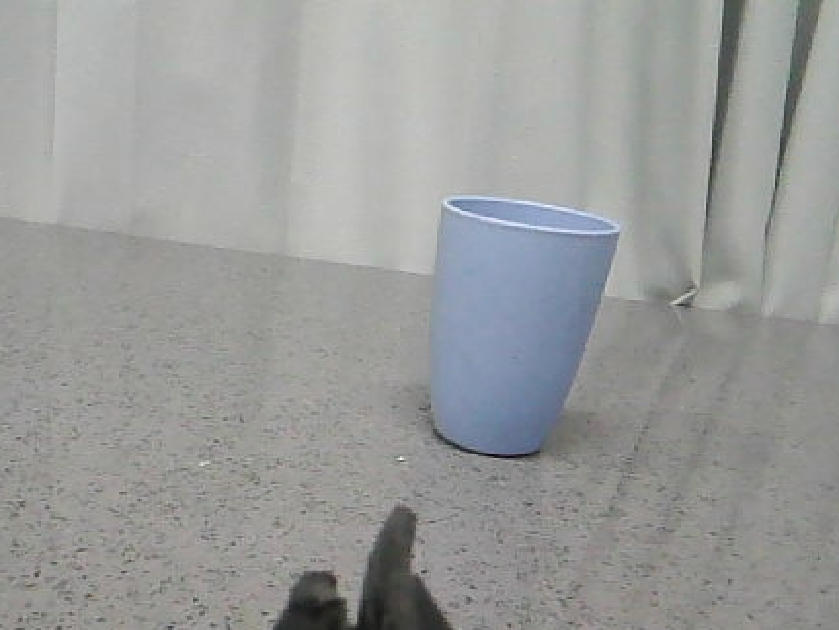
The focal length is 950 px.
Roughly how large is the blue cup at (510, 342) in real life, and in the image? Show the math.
Real span: about 12.1 cm
Opposite edges: (492, 452), (533, 204)
Span in pixels = sqrt((533 - 492)^2 + (452 - 204)^2) = 251 px
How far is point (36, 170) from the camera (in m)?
0.752
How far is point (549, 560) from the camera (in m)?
0.349
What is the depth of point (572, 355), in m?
0.419
